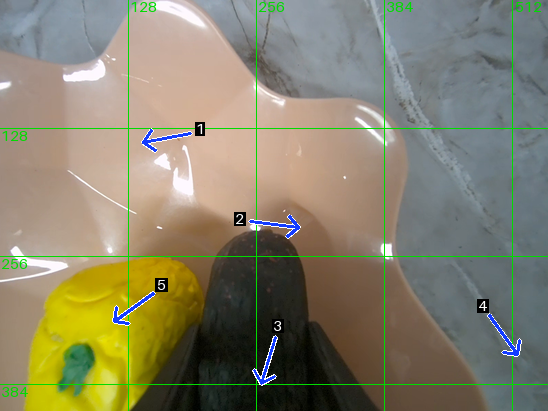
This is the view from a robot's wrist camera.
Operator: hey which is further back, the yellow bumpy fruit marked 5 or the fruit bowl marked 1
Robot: fruit bowl
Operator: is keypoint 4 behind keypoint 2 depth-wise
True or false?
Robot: true
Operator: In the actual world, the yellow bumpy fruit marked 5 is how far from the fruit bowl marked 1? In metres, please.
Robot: 0.085
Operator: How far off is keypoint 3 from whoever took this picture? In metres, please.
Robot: 0.068
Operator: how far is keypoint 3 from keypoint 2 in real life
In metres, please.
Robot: 0.070
